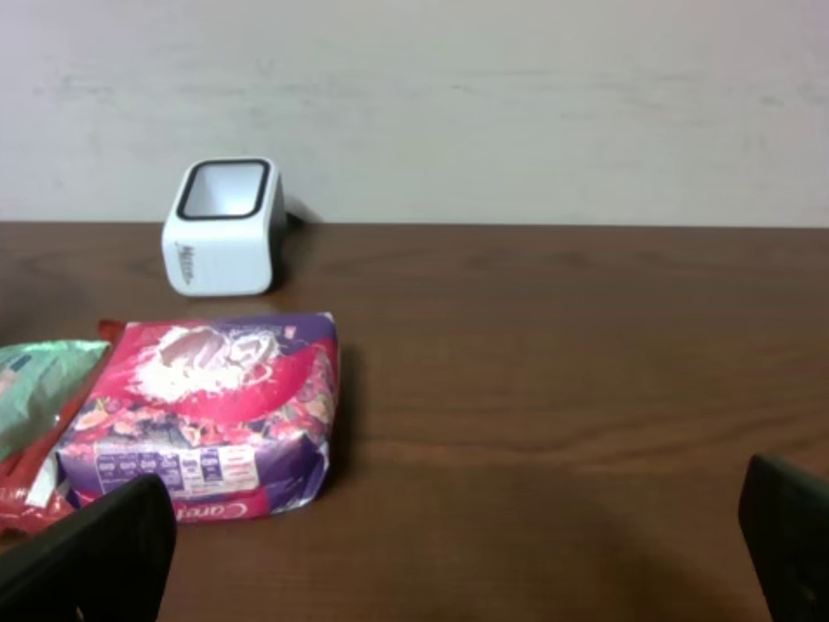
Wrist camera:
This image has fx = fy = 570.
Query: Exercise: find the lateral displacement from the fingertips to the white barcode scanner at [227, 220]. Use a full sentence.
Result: Relative to the jaws, the side-to-side position of the white barcode scanner at [227, 220] is 0.181 meters left.
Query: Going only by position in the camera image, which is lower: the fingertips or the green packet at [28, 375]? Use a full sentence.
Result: In the camera image, the fingertips appear lower than the green packet at [28, 375].
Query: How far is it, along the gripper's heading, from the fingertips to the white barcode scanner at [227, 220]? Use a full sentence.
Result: Along the tool axis, the white barcode scanner at [227, 220] sits beyond the tool tip by 0.380 meters.
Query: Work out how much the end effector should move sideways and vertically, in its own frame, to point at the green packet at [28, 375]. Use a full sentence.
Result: The in-plane displacement from the gripper axis to the green packet at [28, 375] amounts to 0.246 meters left and 0.100 meters down.
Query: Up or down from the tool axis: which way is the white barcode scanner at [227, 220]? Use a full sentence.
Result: To aim directly at the white barcode scanner at [227, 220], the end effector must shift, in its own frame, down.
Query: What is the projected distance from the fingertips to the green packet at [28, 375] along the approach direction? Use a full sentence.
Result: The green packet at [28, 375] lies ahead of the gripper tips, along the gripper axis, by 0.210 meters.
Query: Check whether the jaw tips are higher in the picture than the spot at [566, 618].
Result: Yes.
